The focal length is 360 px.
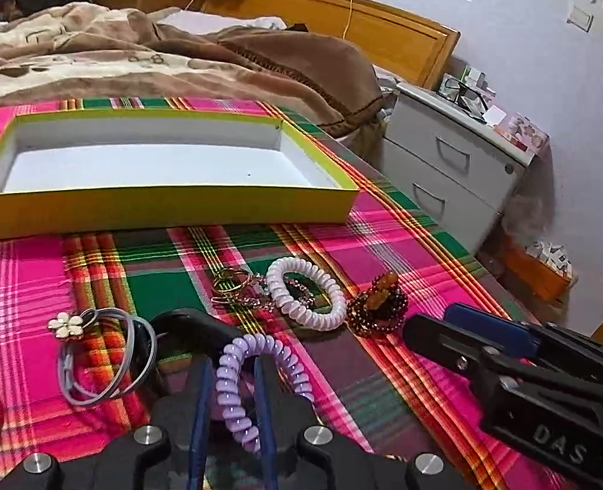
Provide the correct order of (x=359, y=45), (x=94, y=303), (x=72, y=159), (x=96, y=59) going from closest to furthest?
(x=94, y=303) < (x=72, y=159) < (x=96, y=59) < (x=359, y=45)

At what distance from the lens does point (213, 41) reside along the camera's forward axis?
107.6 cm

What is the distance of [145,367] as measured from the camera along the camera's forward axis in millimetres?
125

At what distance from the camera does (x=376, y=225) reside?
32.7 centimetres

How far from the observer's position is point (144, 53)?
868 millimetres

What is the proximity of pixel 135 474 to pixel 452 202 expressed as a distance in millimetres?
968

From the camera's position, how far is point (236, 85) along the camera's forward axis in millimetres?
854

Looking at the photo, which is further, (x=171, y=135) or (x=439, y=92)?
(x=439, y=92)

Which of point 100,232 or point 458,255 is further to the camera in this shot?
point 458,255

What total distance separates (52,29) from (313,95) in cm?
96.8

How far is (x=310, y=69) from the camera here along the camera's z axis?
92.6 cm

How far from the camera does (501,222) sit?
1.007 m

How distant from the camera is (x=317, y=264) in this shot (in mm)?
248

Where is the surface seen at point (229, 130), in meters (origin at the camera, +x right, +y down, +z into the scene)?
(-0.071, -0.120, 0.359)

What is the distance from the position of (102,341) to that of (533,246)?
122.3cm

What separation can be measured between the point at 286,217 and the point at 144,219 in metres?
0.106

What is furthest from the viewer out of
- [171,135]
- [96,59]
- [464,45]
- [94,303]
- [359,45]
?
[359,45]

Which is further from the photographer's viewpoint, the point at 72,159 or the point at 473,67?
the point at 473,67

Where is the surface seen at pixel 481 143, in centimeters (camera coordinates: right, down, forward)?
(46.2, -25.6, 81.3)

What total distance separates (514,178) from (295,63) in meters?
0.656

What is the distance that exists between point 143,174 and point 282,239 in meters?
0.127

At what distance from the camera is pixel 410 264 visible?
29.6cm

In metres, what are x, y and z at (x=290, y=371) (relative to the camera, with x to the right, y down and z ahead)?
(-0.004, 0.057, 0.157)
